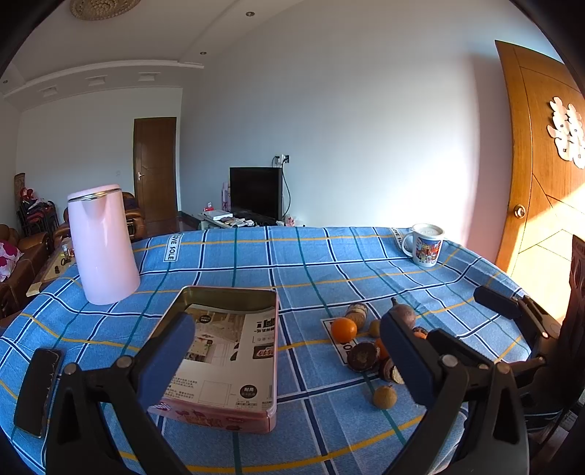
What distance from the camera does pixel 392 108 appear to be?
106.5 cm

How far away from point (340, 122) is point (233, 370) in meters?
1.60

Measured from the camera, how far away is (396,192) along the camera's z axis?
122.5 centimetres

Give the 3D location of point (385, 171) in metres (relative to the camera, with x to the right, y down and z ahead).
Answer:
(0.619, -0.492, 1.242)

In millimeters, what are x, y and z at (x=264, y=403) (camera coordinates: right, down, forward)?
(-23, 159, 191)

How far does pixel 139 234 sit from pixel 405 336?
3.38 metres

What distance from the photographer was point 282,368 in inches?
9.62

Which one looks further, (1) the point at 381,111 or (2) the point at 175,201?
(2) the point at 175,201

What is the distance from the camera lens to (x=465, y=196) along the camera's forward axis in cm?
91.0

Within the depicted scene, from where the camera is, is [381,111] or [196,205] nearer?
[381,111]

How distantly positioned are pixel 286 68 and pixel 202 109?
1.89m

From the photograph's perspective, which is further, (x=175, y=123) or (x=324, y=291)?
(x=175, y=123)

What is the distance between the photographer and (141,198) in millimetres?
3575

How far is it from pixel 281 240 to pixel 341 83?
1.42 metres

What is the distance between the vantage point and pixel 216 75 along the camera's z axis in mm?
2353

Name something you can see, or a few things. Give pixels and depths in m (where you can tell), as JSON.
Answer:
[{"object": "open pink tin box", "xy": [219, 415], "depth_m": 0.147}, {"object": "black phone", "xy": [38, 391]}, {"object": "pink kettle", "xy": [101, 245], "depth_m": 0.299}]

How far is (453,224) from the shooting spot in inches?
39.38

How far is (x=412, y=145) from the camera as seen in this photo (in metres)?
1.06
